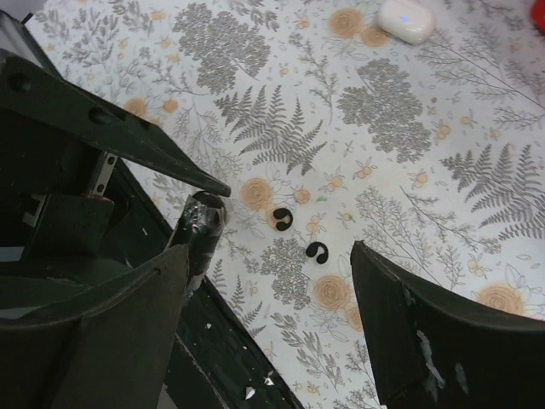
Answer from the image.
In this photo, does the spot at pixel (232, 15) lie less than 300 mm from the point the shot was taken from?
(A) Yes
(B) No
B
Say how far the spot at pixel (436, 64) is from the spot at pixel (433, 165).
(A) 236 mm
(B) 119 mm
B
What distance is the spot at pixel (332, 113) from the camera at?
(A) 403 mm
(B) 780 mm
A
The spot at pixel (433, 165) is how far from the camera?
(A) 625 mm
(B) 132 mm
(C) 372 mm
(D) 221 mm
C
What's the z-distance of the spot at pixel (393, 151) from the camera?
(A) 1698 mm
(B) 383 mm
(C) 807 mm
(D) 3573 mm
B
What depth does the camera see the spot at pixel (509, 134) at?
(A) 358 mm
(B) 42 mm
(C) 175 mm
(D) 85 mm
A
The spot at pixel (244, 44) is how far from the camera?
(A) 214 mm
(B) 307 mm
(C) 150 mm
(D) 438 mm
D
